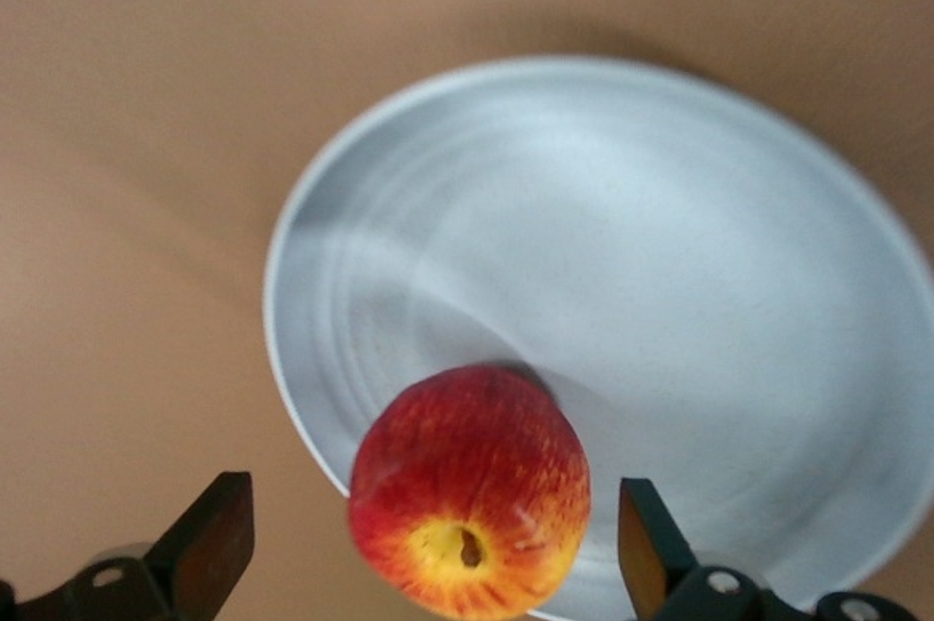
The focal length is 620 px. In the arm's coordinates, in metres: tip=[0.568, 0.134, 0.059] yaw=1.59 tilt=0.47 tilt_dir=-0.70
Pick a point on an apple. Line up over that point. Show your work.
Apple: pixel (468, 504)
Where the gripper would land: (440, 507)
Gap right in the picture: about 0.007 m
Gap up in the picture: about 0.003 m
Picture right, in the arm's axes = (cos(yaw), sin(yaw)) = (cos(1.59), sin(1.59)) = (-0.019, 1.000)
Picture up, in the arm's axes = (-sin(yaw), cos(yaw)) = (-1.000, -0.019)
Move = gap right * picture right + gap up * picture up = 0.007 * (-0.019, 1.000) + 0.003 * (-1.000, -0.019) = (-0.003, 0.007) m
New position = tip + move = (0.568, 0.134) + (-0.003, 0.007) = (0.565, 0.141) m
Distance to move = sqrt((-0.003)^2 + 0.007^2) = 0.008 m
Already lined up (within 0.02 m)? 0.008 < 0.02, so yes
